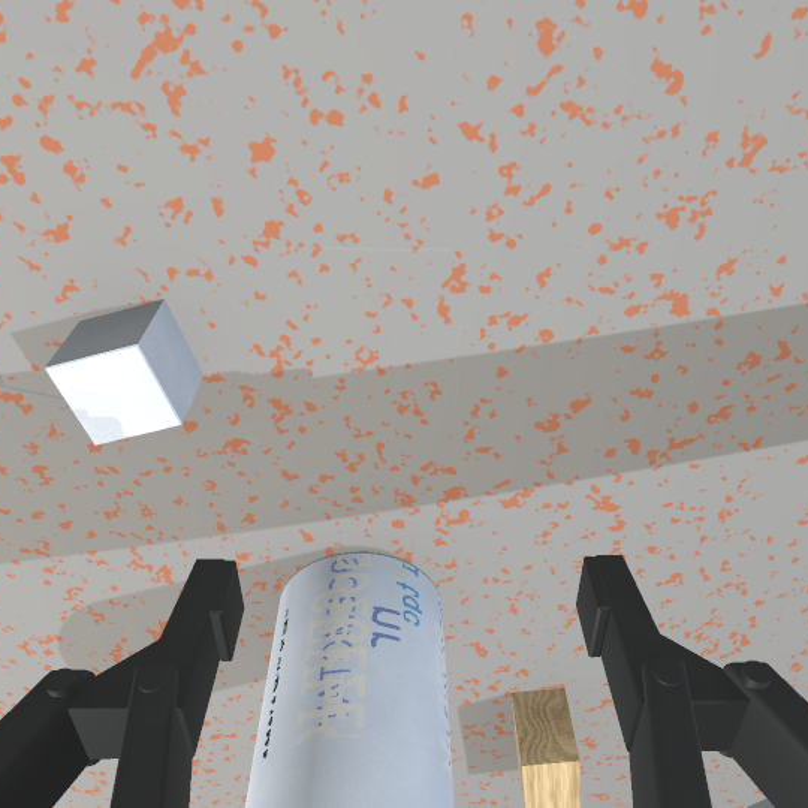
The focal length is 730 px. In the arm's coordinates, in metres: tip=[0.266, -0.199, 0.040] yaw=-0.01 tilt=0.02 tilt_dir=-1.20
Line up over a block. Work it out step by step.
Block: pixel (127, 373)
Going straight down, the gripper lands at: (406, 344)
Error right in the image ≈ -0.078 m
Error up in the image ≈ 0.007 m (measured in the arm's xy plane; from this camera angle, the point appears below the landing spot)
Image right, in the arm's axes = (cos(yaw), sin(yaw)) = (cos(-0.01), sin(-0.01)) = (1.000, -0.010)
Image up, in the arm's axes = (-sin(yaw), cos(yaw)) = (0.010, 1.000)
Move = error right × image right + error up × image up = -0.078 × (1.000, -0.010) + 0.007 × (0.010, 1.000) = (-0.078, 0.008) m
Goal = tip + move = (0.266, -0.199) + (-0.078, 0.008) = (0.188, -0.191) m
Length of the move = √((-0.078)² + 0.008²) = 0.078 m
Lined up already (within 0.02 m)? 0.078 ≥ 0.02, so no
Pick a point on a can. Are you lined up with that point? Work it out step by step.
Can: pixel (355, 692)
Going straight down, the gripper lands at: (406, 344)
Error right in the image ≈ -0.017 m
Error up in the image ≈ -0.089 m
Image right, in the arm's axes = (cos(yaw), sin(yaw)) = (cos(-0.01), sin(-0.01)) = (1.000, -0.010)
Image up, in the arm's axes = (-sin(yaw), cos(yaw)) = (0.010, 1.000)
Move = error right × image right + error up × image up = -0.017 × (1.000, -0.010) + (-0.089) × (0.010, 1.000) = (-0.018, -0.089) m
Goal = tip + move = (0.266, -0.199) + (-0.018, -0.089) = (0.248, -0.288) m
Length of the move = √((-0.018)² + (-0.089)²) = 0.091 m
Lined up (within 0.02 m)? 0.091 ≥ 0.02, so no
